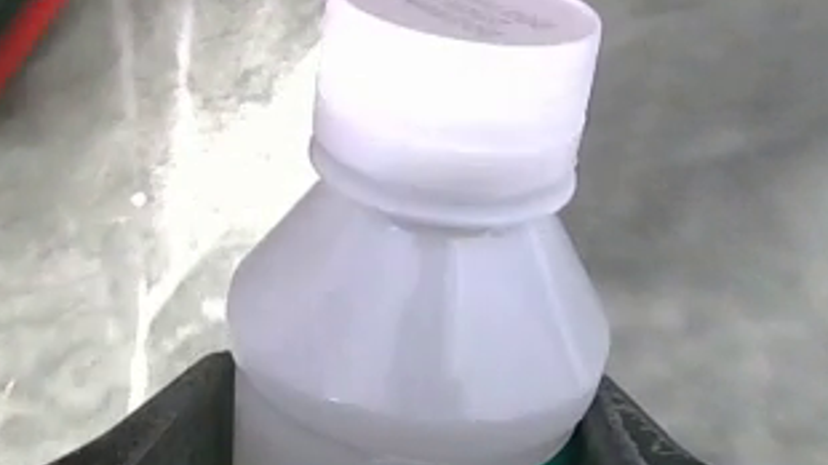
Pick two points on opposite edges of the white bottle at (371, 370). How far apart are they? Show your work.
Real size ≈ 4.3 cm
Endpoints: (235, 367), (603, 376)
Apparent size = √((603 − 235)² + (376 − 367)²) = 368 px
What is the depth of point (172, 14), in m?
0.201
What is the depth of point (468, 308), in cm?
11.2
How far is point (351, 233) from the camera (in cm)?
11.3
